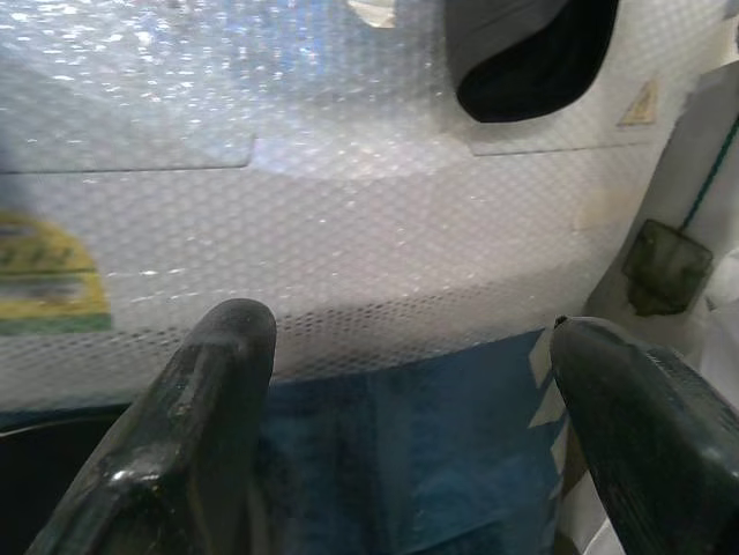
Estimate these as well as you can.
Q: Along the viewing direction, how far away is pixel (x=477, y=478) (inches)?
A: 18.8 in.
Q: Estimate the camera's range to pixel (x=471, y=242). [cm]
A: 35.2 cm.
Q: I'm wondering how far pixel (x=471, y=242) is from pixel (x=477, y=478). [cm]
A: 26.6 cm.
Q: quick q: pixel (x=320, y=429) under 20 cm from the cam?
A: No.
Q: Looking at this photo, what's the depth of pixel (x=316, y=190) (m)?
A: 0.286 m.
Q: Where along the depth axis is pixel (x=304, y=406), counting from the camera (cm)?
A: 38.3 cm.
